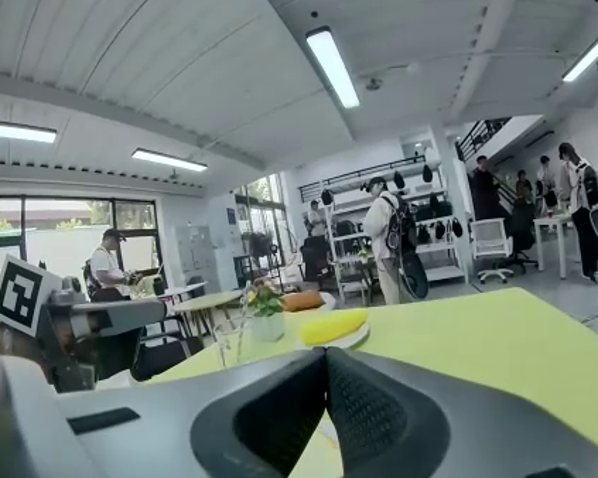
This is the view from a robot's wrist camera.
From the lens, the spot at (x=307, y=140) is about 3.70 meters away.
Seen from the camera, the spot at (x=434, y=116) lies at a depth of 2.91 meters.
In camera coordinates, the spot at (x=178, y=191) has a depth of 4.50 meters.
Taking depth into account, the spot at (x=221, y=347) and the spot at (x=178, y=191) are 5.03 meters apart.
In terms of distance to the camera, between the spot at (x=315, y=137) and the spot at (x=487, y=263) the larger belongs to the spot at (x=315, y=137).
Of the spot at (x=221, y=347) and the spot at (x=320, y=116), the one sitting further away is the spot at (x=320, y=116).
